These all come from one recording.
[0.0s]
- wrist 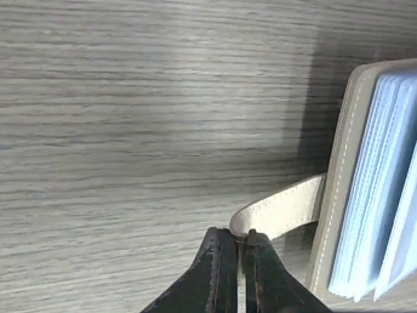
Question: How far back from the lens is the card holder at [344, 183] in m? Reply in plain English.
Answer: About 0.171 m.

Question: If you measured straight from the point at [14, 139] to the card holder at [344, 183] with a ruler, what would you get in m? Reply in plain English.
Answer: About 0.112 m apart.

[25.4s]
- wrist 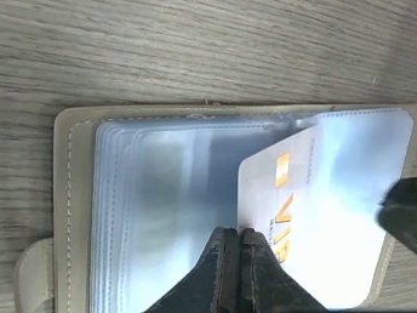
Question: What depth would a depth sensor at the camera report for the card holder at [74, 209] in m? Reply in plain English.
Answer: I'd say 0.145 m.

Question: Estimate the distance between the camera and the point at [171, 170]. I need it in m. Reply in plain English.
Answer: Close to 0.147 m.

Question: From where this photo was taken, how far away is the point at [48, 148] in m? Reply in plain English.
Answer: Roughly 0.140 m from the viewpoint.

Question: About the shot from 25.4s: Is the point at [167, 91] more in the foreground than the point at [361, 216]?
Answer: Yes

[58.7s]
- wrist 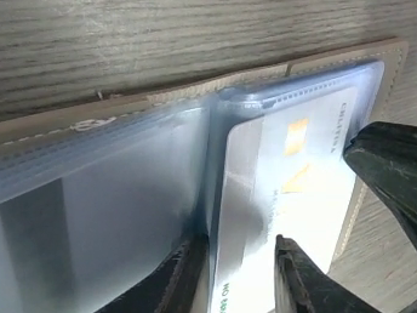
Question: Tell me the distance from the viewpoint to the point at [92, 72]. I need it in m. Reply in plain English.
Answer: Somewhere near 0.104 m.

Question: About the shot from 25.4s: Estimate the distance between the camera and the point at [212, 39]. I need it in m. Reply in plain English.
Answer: I'd say 0.150 m.

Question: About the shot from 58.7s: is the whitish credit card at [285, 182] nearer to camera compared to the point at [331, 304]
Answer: No

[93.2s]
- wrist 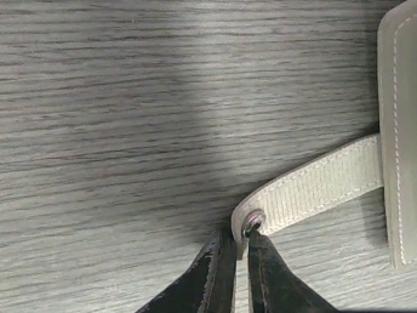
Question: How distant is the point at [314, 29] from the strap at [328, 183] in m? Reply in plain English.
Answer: Estimated: 0.051 m.

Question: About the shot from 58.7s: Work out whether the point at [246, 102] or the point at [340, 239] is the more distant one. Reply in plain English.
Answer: The point at [340, 239], it's more distant.

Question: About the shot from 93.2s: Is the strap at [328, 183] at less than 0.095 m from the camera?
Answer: No

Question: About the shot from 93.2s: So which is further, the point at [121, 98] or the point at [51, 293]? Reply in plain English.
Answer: The point at [51, 293] is the more distant one.

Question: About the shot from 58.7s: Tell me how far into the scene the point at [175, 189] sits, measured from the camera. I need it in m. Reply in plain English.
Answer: Approximately 0.124 m.

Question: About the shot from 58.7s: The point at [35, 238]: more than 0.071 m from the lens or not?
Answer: Yes

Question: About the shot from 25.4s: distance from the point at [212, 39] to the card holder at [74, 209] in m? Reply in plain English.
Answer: Just about 0.067 m.

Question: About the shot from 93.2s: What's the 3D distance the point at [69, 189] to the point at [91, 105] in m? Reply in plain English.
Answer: They're about 0.024 m apart.

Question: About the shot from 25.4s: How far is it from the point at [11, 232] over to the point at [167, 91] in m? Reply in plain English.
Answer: Roughly 0.062 m in a straight line.

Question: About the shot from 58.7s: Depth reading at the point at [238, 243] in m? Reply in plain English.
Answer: Close to 0.143 m.

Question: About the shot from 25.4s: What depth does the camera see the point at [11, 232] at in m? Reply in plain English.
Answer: It's about 0.142 m away.

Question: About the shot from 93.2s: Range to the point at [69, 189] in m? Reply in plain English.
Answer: 0.125 m.

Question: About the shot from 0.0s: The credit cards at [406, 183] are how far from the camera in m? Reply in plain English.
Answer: It's about 0.172 m away.

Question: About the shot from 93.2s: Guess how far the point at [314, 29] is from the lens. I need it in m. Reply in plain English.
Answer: It's about 0.126 m away.

